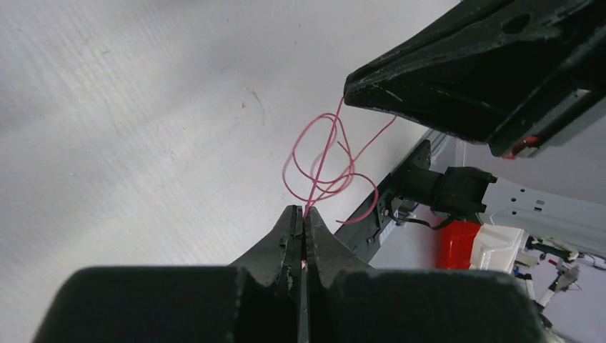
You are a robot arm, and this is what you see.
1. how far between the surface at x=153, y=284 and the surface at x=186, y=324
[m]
That's roughly 0.006 m.
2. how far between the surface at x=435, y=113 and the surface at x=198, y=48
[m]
That's roughly 0.178 m.
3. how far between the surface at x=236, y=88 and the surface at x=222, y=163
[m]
That's roughly 0.066 m.
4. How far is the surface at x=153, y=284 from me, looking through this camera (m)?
The surface at x=153, y=284 sits about 0.032 m away.
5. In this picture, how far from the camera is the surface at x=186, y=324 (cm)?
Roughly 3.0 cm from the viewpoint.
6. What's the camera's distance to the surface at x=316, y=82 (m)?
0.333 m.
